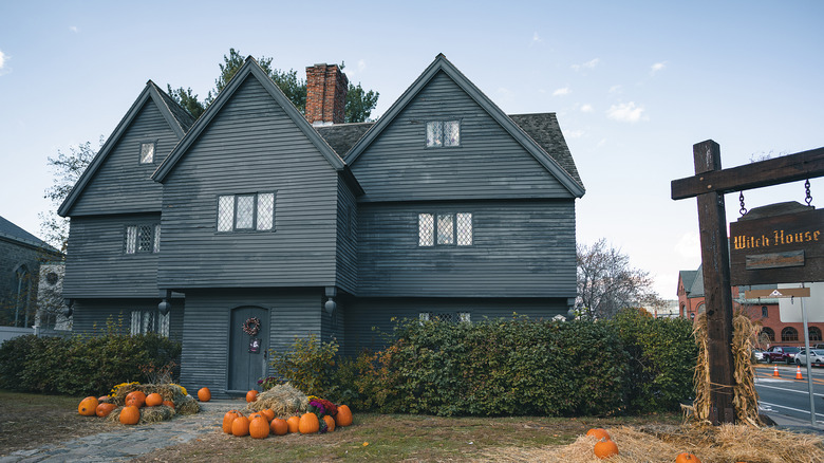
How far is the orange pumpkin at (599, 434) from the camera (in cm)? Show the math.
Edges: (587, 431), (610, 438)
Real size ≈ 36.0 cm
Size in the image = √((610 - 587)² + (438 - 431)²) = 24 px
Focal length ≈ 530 px
Distance = focal length × real size / size in the image = 530 × 36.0 / 24 = 795.0 cm
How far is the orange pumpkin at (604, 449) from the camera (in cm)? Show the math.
Edges: (593, 449), (618, 449)
Real size ≈ 34.6 cm
Size in the image = 618 - 593 = 25 px
Distance = focal length × real size / size in the image = 530 × 34.6 / 25 = 733.5 cm
